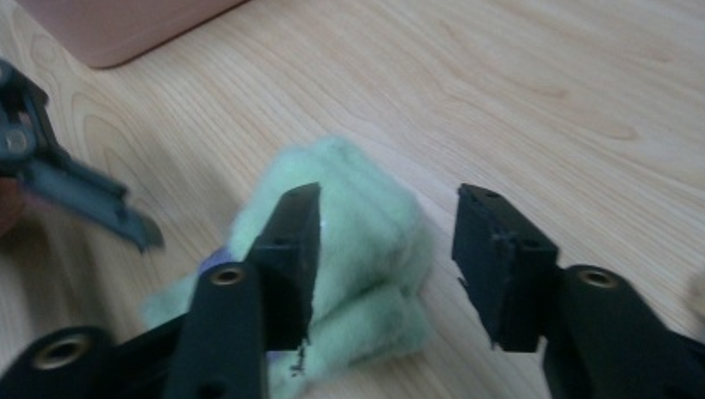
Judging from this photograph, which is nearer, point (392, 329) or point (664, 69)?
point (392, 329)

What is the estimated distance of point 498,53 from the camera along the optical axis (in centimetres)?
23.4

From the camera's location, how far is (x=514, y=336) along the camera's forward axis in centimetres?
7.7

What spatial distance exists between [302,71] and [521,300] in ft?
0.69

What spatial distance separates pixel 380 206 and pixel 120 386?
97 millimetres

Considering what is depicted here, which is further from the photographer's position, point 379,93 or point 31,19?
point 31,19

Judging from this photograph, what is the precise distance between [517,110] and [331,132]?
4.21 inches

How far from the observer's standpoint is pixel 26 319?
0.18 meters

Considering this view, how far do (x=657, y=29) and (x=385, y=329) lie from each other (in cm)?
25.4

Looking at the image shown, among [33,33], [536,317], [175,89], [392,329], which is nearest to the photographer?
[536,317]

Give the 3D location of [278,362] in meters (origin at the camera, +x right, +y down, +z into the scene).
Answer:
(-0.027, 0.060, 0.136)

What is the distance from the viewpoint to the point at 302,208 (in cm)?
8.8

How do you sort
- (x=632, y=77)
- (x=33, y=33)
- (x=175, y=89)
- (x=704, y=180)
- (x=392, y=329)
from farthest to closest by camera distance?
1. (x=33, y=33)
2. (x=175, y=89)
3. (x=632, y=77)
4. (x=704, y=180)
5. (x=392, y=329)

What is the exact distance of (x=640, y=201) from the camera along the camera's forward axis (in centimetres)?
17.6

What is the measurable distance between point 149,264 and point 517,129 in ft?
0.68

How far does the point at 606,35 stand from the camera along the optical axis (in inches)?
9.16

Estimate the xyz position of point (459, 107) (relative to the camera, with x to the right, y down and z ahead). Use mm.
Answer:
(62, -54, 216)

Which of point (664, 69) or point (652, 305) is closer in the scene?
point (652, 305)

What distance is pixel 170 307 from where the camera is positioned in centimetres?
15.3

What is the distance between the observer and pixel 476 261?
0.289 feet

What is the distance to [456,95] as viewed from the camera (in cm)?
22.1

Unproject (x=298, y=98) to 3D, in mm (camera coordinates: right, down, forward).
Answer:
(-34, -64, 233)
